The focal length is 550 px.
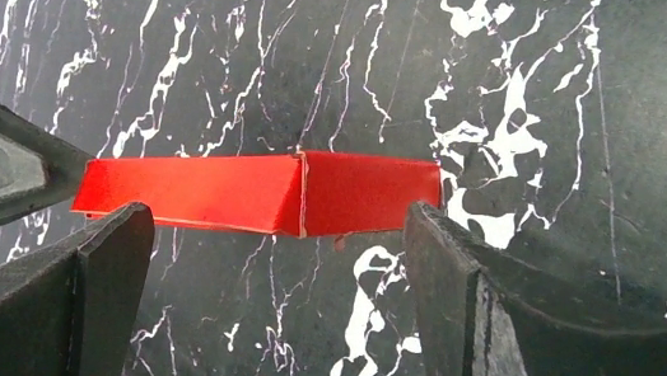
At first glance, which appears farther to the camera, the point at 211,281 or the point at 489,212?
the point at 211,281

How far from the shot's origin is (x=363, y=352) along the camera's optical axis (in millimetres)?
241

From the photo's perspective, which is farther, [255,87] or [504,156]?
[255,87]

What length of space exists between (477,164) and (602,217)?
46 mm

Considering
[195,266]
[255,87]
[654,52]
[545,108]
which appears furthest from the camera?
[195,266]

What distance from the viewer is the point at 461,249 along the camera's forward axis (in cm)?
10.6

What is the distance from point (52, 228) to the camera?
423 mm

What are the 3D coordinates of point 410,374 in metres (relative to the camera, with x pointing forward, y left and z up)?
(0.227, -0.030, -0.074)

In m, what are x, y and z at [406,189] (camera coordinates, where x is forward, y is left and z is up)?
(0.201, -0.026, 0.000)

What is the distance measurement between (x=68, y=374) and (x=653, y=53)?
0.602 ft

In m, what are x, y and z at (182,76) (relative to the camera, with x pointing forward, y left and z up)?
(0.327, 0.092, 0.068)

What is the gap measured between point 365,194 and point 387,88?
72 millimetres

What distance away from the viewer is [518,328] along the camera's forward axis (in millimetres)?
75

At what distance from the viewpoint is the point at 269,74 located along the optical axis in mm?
280

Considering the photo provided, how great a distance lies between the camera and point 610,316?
73 millimetres

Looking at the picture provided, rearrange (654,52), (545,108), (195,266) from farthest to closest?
(195,266), (545,108), (654,52)

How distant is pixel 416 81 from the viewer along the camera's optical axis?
228 mm

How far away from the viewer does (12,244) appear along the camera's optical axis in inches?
18.49

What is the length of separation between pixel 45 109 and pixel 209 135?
21.9cm

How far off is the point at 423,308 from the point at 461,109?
10.8 centimetres

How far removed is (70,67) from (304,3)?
24.6 centimetres

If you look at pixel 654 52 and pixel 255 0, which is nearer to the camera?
pixel 654 52

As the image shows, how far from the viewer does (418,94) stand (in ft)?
0.745
